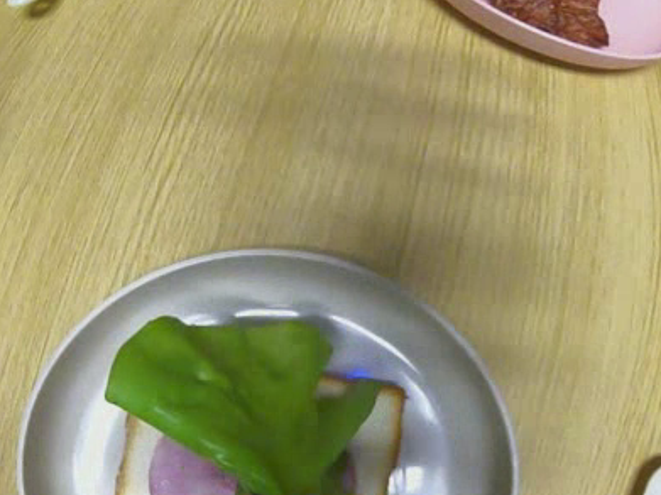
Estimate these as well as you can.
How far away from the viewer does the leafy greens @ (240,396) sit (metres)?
Close to 0.154 metres.
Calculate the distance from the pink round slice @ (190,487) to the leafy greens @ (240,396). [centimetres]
I'd say 6.4 centimetres.
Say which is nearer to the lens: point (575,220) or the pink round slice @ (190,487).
It looks like the pink round slice @ (190,487) is nearer.
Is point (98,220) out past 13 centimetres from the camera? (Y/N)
Y
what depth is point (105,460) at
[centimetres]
Roughly 20.3 centimetres from the viewpoint.
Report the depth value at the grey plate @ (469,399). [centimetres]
It's about 20.8 centimetres away.
